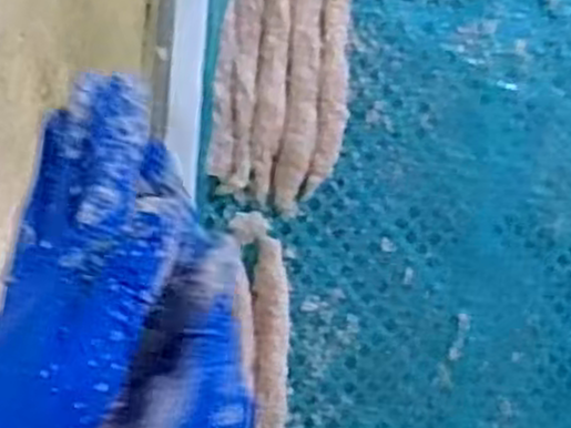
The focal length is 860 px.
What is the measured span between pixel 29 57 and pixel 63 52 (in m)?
0.02

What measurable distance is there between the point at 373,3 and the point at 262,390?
0.748 feet

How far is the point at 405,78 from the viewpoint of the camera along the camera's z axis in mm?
514

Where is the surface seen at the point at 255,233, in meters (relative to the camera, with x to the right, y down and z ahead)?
(-0.018, 0.011, 0.486)

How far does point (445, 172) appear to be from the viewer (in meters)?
0.52

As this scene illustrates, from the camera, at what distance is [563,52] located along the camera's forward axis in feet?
1.78

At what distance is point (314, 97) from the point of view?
488mm

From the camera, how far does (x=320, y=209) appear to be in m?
0.50

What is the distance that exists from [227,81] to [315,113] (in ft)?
0.17

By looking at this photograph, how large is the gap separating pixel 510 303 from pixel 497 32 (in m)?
0.16

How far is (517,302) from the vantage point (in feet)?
1.76

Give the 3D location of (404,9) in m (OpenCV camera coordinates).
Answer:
(0.065, -0.117, 0.515)

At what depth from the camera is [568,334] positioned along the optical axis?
0.55m

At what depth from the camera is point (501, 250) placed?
533mm

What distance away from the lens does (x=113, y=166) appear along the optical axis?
13.10 inches

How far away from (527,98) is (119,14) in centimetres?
24.6

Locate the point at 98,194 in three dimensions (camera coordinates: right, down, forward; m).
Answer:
(-0.073, -0.008, 0.328)
